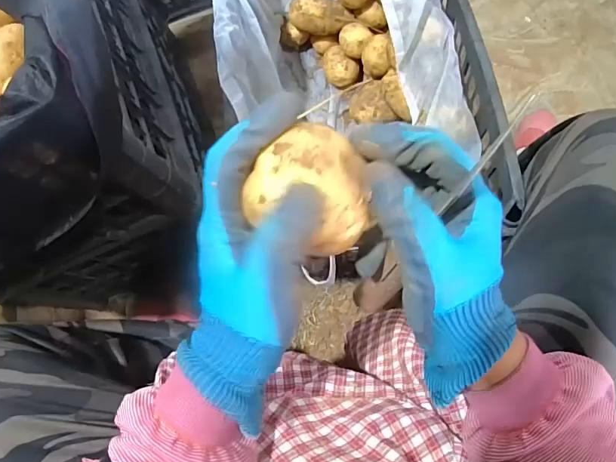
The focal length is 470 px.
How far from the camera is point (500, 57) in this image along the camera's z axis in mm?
805

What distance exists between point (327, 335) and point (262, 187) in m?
0.531

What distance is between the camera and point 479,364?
24.9cm

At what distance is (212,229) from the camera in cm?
24.9

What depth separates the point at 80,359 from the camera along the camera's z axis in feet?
1.465

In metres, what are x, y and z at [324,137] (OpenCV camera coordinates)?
(0.010, -0.050, 0.246)

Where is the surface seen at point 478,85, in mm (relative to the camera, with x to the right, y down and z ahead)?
(221, -188, 544)

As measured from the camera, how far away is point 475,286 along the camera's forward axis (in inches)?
9.48

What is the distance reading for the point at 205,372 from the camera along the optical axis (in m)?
0.253

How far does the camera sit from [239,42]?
22.62 inches

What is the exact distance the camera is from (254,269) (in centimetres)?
23.2

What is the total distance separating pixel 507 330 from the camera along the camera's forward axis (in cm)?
25.0

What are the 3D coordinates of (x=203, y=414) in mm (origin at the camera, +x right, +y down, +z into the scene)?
(-61, 109, 257)
